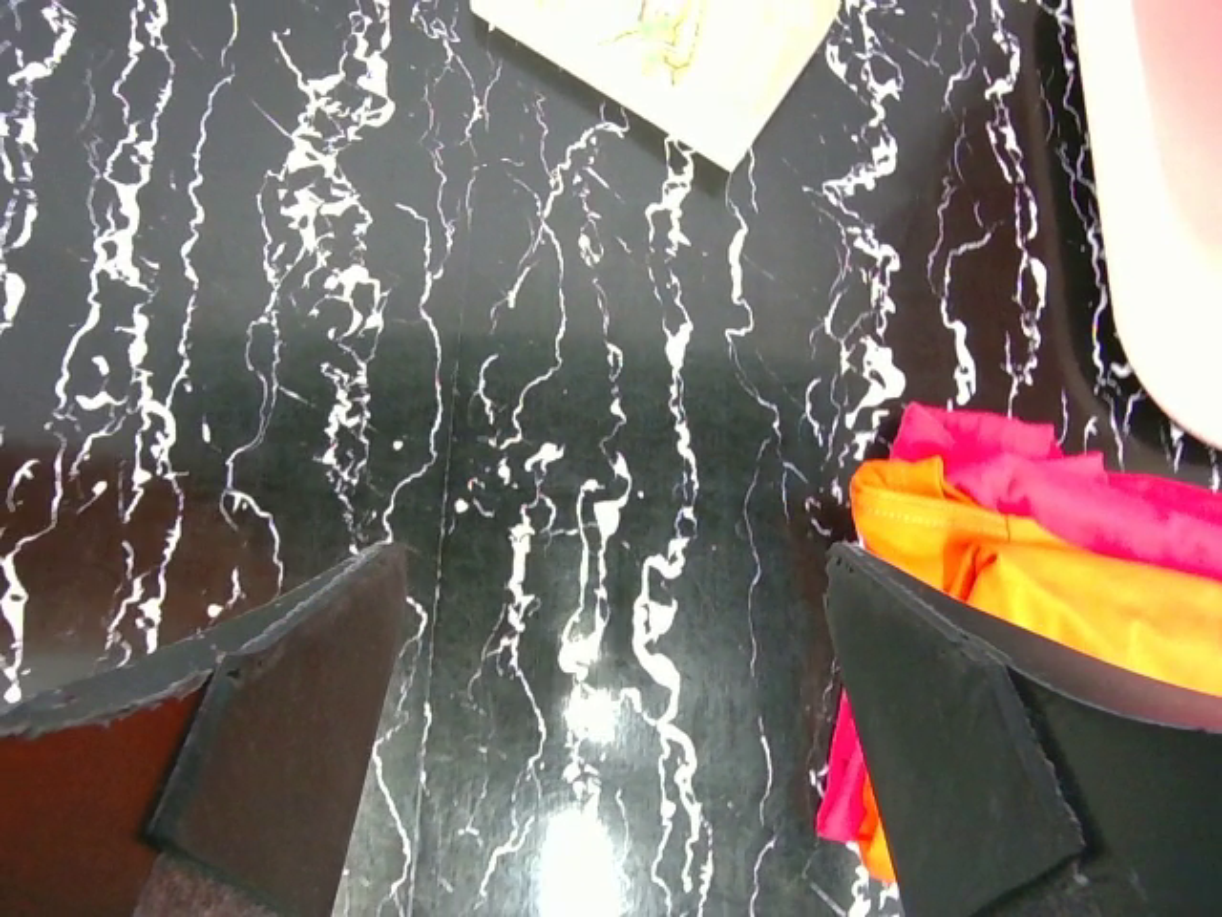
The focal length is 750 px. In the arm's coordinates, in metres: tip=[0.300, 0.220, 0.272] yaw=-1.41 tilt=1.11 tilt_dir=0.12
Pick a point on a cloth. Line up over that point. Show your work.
Cloth: at (978, 505)
Going straight down, the gripper lands at: (583, 618)
Error right in the picture ≈ 0.188 m
Error up in the picture ≈ 0.048 m
Picture right, in the arm's axes = (cos(yaw), sin(yaw)) = (cos(-1.41), sin(-1.41)) = (0.160, -0.987)
Picture up, in the arm's axes = (-sin(yaw), cos(yaw)) = (0.987, 0.160)
Move = error right × picture right + error up × picture up = 0.188 × (0.160, -0.987) + 0.048 × (0.987, 0.160) = (0.077, -0.178) m
Target = tip + move = (0.300, 0.220) + (0.077, -0.178) = (0.377, 0.042) m
Distance to move = √(0.077² + (-0.178)²) = 0.194 m
Lined up already (within 0.02 m)? 0.194 ≥ 0.02, so no
